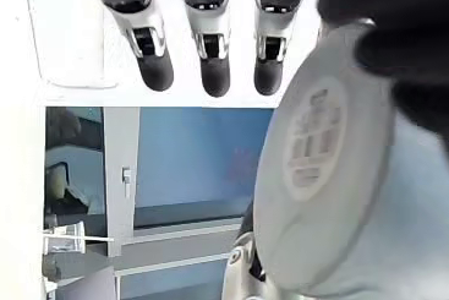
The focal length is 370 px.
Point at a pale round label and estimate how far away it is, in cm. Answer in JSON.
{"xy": [316, 131], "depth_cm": 12.6}
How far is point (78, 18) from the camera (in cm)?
76.9
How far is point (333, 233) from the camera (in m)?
0.111
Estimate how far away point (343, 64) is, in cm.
11.8
